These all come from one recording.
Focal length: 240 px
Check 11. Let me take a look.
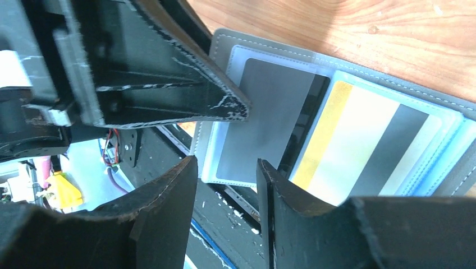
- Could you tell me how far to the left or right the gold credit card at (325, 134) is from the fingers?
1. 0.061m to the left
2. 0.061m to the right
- 2.
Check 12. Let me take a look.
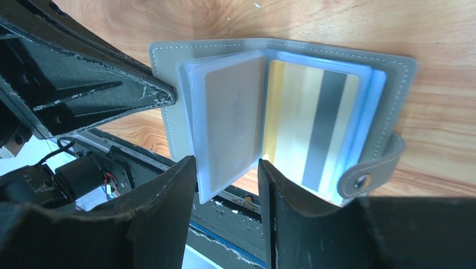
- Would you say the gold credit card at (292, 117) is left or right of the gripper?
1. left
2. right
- 2.
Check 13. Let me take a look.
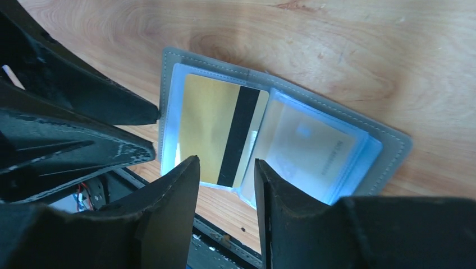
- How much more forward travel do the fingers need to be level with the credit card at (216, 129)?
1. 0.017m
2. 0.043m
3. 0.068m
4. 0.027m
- 4.
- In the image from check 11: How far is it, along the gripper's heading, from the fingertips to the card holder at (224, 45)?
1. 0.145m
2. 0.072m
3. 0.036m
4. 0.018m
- 3.
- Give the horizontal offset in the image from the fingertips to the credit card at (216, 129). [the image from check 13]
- 0.007m to the left
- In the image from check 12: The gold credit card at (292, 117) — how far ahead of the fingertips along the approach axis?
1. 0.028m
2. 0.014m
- 1.
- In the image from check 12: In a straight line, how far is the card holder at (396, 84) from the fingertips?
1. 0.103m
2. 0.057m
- 1.
